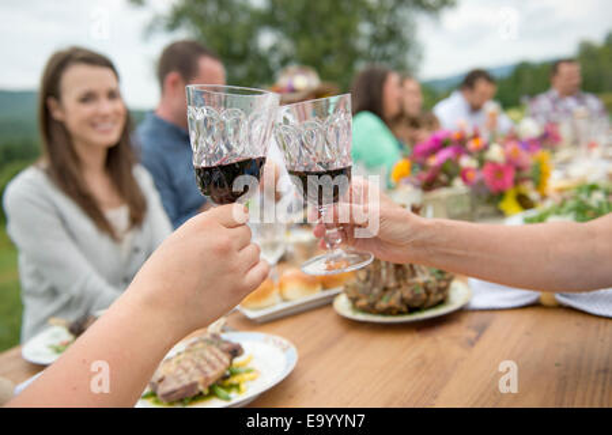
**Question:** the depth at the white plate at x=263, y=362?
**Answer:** about 907 mm

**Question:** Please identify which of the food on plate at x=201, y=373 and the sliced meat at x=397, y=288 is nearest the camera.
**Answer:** the food on plate

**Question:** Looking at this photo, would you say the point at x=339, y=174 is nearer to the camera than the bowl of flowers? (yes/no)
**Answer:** yes

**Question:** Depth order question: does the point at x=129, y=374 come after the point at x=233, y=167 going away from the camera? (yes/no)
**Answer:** no

